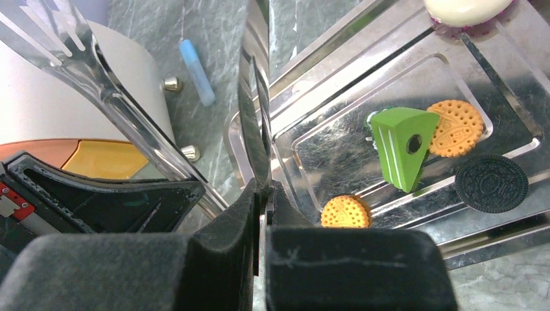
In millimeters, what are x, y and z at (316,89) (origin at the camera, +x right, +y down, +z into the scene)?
(42, -75, 322)

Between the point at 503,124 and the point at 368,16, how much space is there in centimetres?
16.2

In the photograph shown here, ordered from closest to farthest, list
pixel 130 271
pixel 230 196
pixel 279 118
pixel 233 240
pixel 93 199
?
pixel 130 271, pixel 233 240, pixel 93 199, pixel 279 118, pixel 230 196

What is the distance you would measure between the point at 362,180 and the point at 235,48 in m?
0.258

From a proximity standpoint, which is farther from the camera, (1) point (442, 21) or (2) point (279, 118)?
(2) point (279, 118)

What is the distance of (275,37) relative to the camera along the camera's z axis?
36.1cm

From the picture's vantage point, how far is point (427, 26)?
25.9cm

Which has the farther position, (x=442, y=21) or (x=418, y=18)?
(x=418, y=18)

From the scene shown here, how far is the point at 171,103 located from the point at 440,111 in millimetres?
406

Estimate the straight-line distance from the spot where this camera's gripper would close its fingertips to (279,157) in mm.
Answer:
197

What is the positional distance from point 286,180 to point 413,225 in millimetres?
145

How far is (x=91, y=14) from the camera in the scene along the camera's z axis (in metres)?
0.636

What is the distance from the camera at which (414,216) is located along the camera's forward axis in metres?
0.257

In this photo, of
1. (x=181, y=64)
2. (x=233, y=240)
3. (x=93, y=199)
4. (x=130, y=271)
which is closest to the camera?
(x=130, y=271)

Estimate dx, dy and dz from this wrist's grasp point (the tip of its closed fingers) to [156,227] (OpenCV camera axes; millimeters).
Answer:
(-85, 35, 57)

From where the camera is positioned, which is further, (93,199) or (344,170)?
(344,170)

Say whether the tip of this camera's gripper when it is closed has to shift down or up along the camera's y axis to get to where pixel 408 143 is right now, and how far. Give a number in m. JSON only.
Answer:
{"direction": "up", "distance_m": 0.027}

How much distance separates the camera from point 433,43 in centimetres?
25.5

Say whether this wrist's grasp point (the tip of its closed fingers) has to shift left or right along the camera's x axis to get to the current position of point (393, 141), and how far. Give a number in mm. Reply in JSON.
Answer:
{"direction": "right", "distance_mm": 97}

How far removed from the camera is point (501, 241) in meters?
0.219

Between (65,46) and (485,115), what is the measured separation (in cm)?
29.9

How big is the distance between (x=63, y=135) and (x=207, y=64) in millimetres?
230

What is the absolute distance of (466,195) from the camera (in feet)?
0.735

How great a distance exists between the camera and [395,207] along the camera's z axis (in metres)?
0.266

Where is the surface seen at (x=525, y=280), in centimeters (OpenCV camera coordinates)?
(18.6, 9.6, 21.1)

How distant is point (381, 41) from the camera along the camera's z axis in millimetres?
283

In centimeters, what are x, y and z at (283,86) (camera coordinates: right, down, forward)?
(0.4, -8.4, 34.7)
